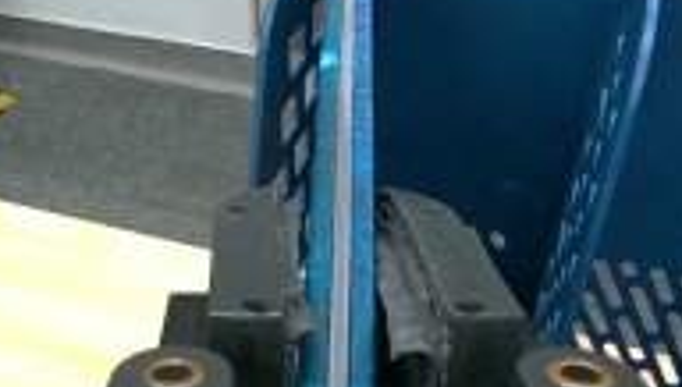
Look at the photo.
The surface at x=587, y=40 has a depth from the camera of 25 cm.
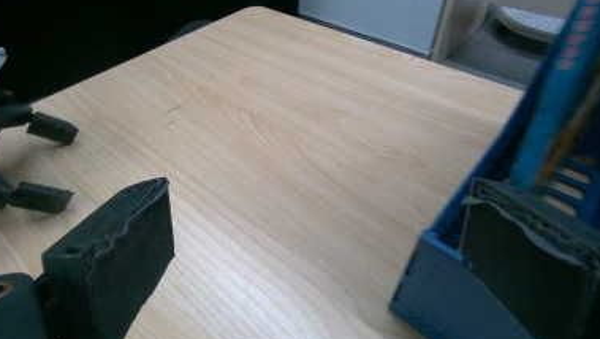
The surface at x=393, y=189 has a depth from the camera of 31 cm.
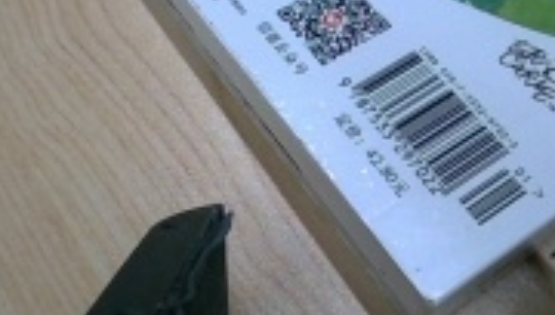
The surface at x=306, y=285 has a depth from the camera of 11 cm.
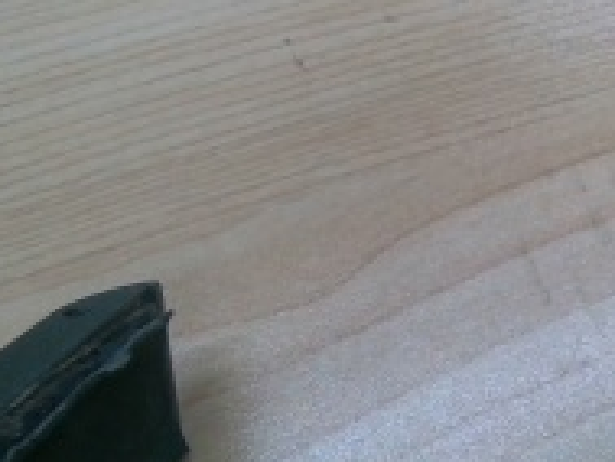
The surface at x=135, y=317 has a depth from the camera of 8 cm.
